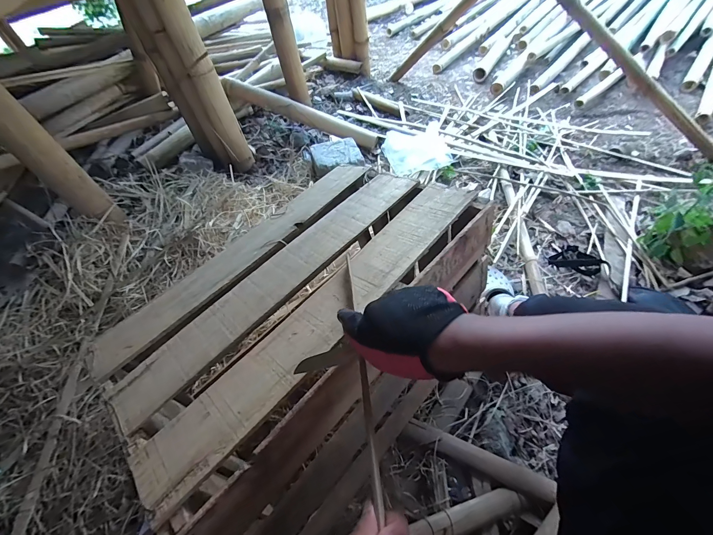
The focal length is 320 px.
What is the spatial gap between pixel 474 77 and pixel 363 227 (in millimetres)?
1678

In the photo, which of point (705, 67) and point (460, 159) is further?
point (705, 67)

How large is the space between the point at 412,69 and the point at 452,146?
91.0 centimetres

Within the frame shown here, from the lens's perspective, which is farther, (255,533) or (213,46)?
(213,46)

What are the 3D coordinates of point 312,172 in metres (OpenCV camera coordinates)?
(-0.179, -0.383, 1.298)

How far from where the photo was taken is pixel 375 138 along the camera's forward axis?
4.628ft

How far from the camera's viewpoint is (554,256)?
98.5 cm

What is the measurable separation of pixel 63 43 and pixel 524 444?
247.5 centimetres

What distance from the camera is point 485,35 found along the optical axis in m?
2.013

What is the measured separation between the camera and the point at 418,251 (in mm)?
472

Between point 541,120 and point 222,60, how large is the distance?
1.686 m

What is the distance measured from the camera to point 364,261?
487mm

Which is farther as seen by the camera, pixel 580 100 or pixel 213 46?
pixel 213 46

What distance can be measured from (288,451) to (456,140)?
133.3cm

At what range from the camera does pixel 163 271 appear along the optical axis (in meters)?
0.925

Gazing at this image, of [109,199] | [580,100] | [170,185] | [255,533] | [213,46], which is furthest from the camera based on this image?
[213,46]

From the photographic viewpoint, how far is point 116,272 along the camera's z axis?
924mm

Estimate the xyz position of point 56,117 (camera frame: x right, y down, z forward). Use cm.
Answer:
(-121.2, -60.6, 129.2)

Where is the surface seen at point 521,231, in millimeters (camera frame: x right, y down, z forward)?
(505, -111, 983)

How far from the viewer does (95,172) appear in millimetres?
1336

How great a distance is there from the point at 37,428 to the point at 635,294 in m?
1.462

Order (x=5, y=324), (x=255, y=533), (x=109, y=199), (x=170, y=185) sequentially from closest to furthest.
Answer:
1. (x=255, y=533)
2. (x=5, y=324)
3. (x=109, y=199)
4. (x=170, y=185)

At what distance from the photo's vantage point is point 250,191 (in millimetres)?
1216
